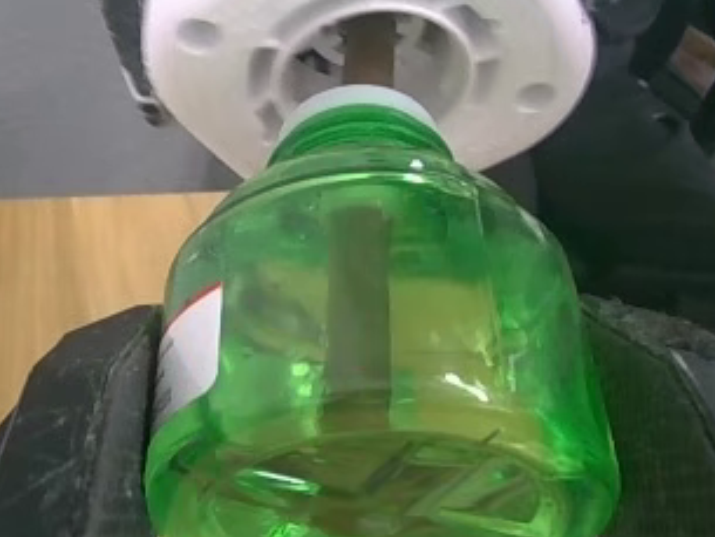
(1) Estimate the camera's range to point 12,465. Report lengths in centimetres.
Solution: 7
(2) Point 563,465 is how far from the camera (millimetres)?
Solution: 76
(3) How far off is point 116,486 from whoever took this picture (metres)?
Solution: 0.07
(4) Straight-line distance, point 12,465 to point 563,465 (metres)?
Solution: 0.04
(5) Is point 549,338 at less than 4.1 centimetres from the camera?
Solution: no
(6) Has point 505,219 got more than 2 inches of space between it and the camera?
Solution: yes
